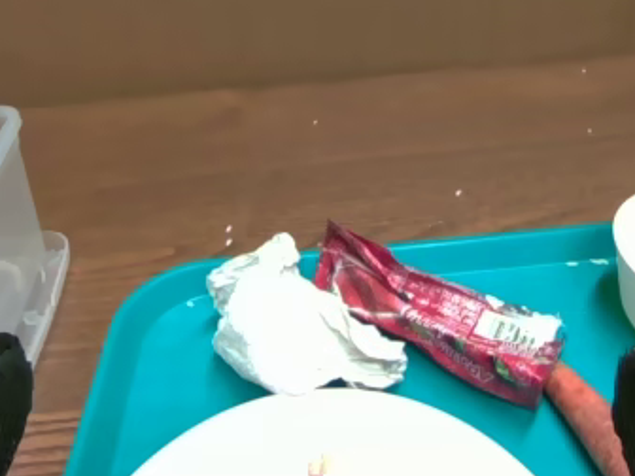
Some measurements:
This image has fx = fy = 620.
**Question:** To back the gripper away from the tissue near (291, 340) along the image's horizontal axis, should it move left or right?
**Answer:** right

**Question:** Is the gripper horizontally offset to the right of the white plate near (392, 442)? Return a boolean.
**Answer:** false

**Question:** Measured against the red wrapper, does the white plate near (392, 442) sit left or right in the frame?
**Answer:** left

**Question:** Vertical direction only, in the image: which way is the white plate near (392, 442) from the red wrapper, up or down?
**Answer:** down

